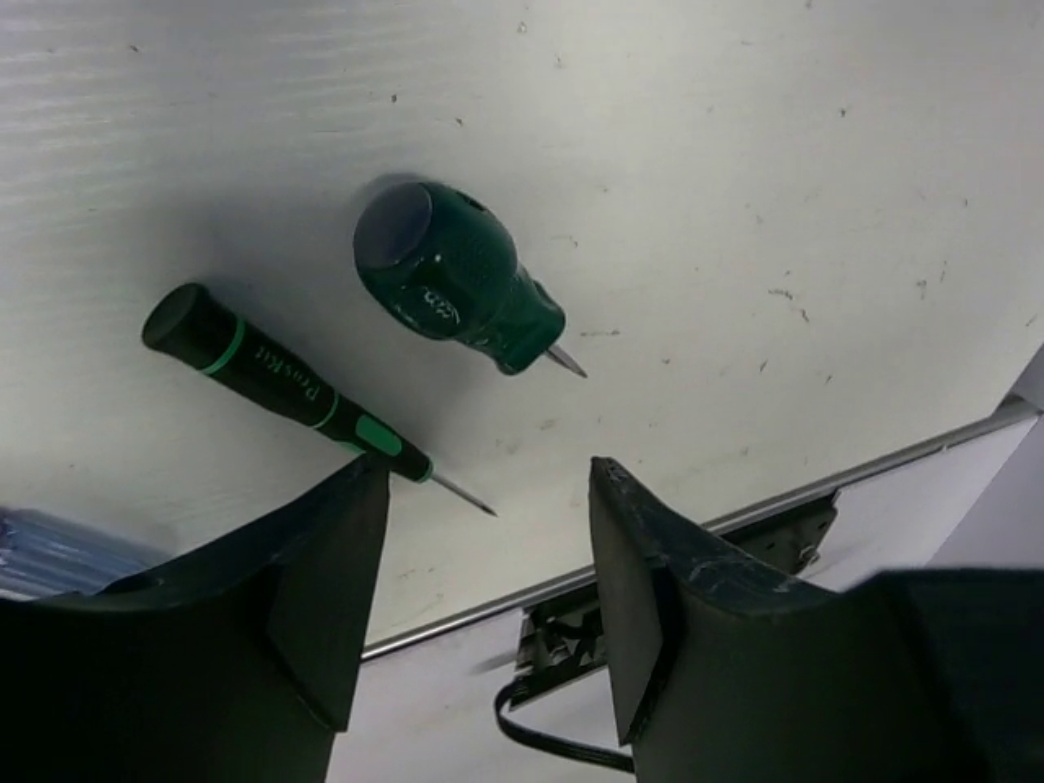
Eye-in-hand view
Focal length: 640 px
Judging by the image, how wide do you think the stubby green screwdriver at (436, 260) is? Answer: 2.8cm, roughly.
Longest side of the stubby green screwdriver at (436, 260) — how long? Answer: Maybe 5.9cm.
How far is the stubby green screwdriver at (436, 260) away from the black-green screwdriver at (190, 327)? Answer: About 5.7cm, straight-line.
